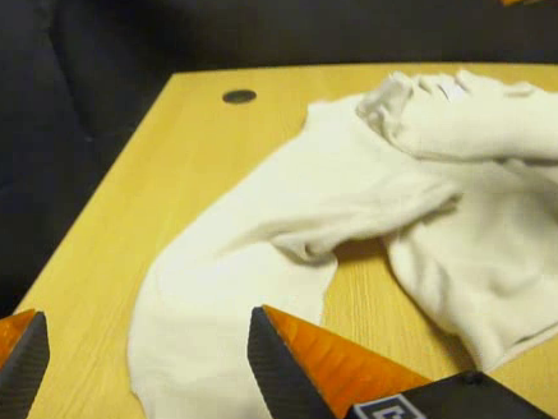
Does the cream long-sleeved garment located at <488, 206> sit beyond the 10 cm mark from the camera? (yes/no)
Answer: yes
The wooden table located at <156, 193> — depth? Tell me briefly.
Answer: Depth: 38.7 cm.
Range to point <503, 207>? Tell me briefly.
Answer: I'd estimate 32.9 cm.
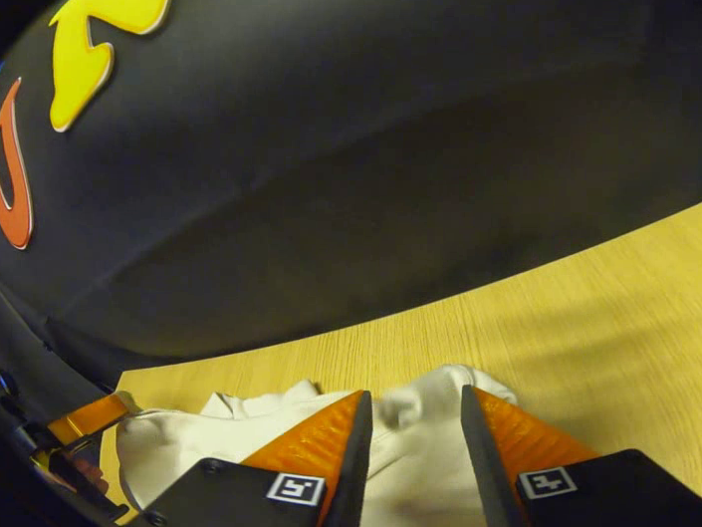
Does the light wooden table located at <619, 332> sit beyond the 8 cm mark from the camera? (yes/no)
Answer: yes
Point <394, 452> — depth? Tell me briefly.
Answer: Depth: 19.1 cm.
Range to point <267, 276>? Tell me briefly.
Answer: I'd estimate 32.4 cm.
